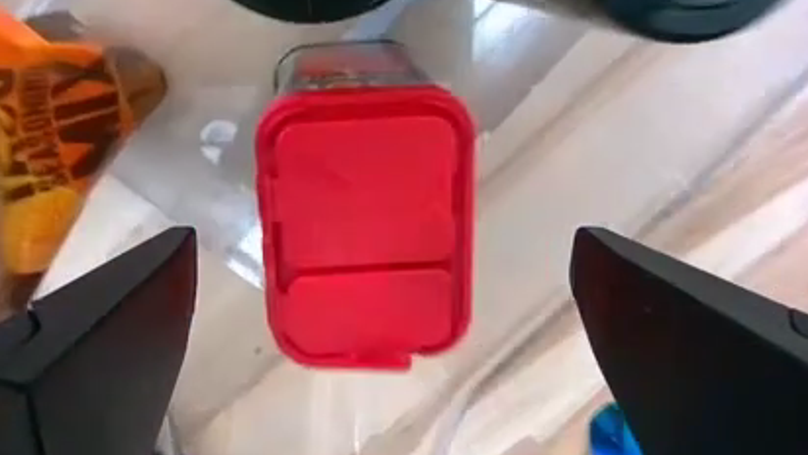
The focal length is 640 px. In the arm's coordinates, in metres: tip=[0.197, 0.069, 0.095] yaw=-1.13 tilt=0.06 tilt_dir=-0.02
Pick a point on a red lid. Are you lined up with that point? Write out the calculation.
Red lid: pixel (361, 148)
Spot straight below the gripper: (377, 200)
Gap right in the picture ~ -0.003 m
Gap up in the picture ~ 0.012 m
Picture right, in the arm's axes = (cos(yaw), sin(yaw)) = (cos(-1.13), sin(-1.13)) = (0.427, -0.904)
Picture up, in the arm's axes = (-sin(yaw), cos(yaw)) = (0.904, 0.427)
Move = gap right * picture right + gap up * picture up = -0.003 * (0.427, -0.904) + 0.012 * (0.904, 0.427) = (0.010, 0.008) m
Target = tip + move = (0.197, 0.069) + (0.010, 0.008) = (0.207, 0.077) m
Distance to move = sqrt(0.010**2 + 0.008**2) = 0.013 m
Lined up (within 0.02 m)? 0.013 < 0.02, so yes
